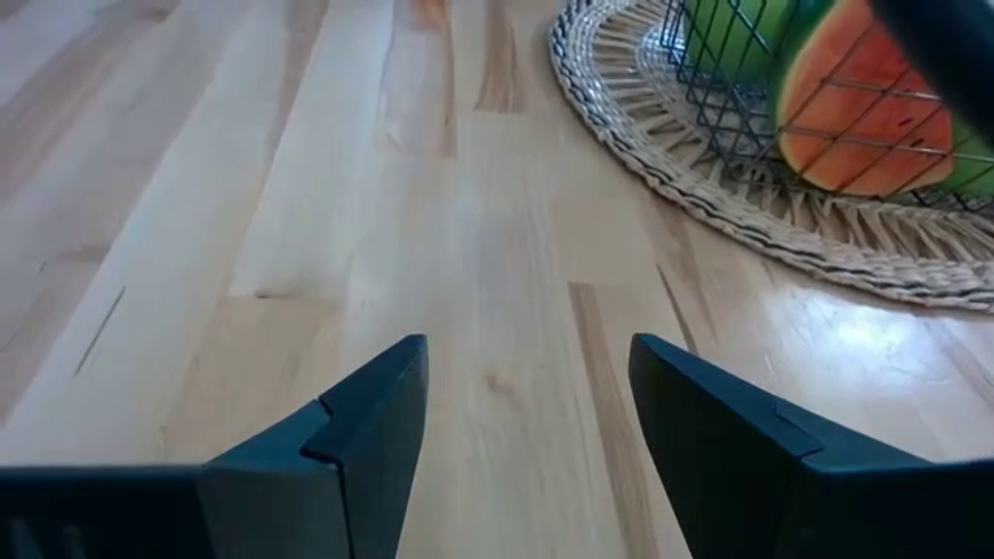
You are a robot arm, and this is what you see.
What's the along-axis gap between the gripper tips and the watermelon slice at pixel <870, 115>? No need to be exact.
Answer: 15 centimetres.
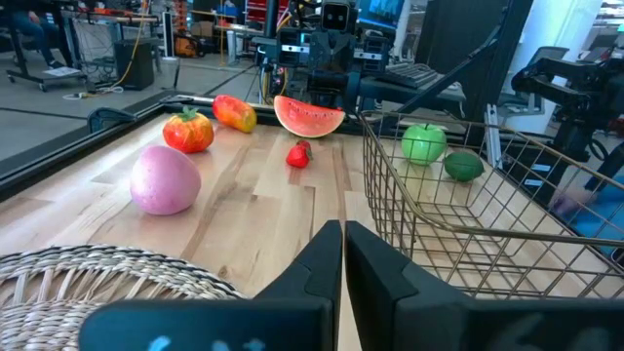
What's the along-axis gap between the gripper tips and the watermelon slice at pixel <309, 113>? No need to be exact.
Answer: 41 centimetres.
